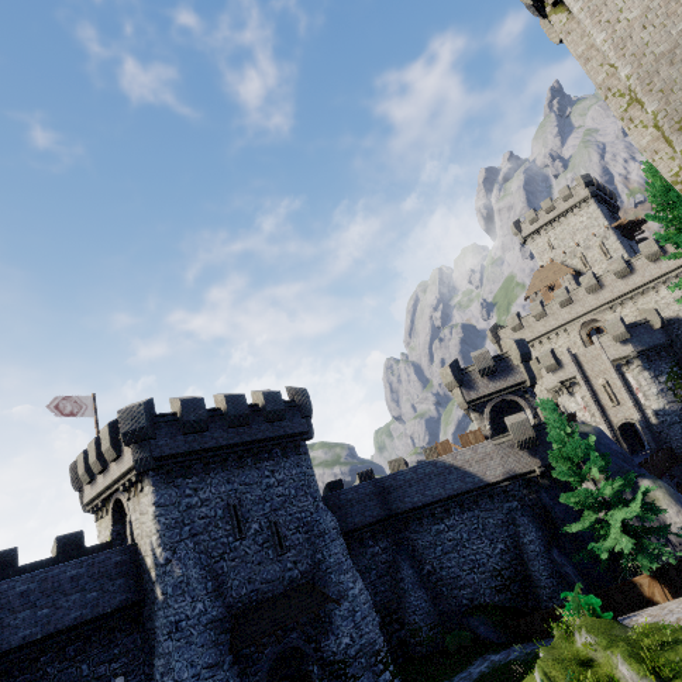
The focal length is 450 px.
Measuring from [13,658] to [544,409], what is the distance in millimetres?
27290

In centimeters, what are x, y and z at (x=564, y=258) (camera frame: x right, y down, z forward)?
(3030, -1115, 6083)

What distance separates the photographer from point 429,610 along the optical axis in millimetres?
28577

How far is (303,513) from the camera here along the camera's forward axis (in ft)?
86.3

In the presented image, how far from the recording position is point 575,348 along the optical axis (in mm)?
48404

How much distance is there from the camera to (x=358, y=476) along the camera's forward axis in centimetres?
3633

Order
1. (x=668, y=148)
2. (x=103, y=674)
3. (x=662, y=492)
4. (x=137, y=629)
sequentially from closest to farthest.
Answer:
1. (x=668, y=148)
2. (x=103, y=674)
3. (x=137, y=629)
4. (x=662, y=492)

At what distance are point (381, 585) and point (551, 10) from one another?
31253mm

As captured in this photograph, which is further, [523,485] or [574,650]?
[523,485]

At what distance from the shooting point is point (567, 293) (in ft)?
158

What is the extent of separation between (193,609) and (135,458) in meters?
7.22

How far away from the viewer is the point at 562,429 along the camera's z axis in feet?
82.7

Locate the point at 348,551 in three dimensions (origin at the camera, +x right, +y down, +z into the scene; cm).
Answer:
(51, 1357, 2927)

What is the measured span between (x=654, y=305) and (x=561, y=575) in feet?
96.9

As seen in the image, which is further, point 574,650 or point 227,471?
point 227,471

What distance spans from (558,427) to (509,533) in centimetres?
849

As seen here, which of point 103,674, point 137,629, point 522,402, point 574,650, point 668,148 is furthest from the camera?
point 522,402

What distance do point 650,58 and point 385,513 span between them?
27.7 meters

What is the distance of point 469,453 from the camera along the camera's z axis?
30441 mm

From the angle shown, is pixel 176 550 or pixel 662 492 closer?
pixel 176 550

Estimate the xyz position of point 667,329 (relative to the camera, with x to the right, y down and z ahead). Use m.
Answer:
(30.83, -1.11, 42.47)

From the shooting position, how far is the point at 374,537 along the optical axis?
30426 millimetres

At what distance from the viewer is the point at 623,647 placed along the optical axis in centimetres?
1474
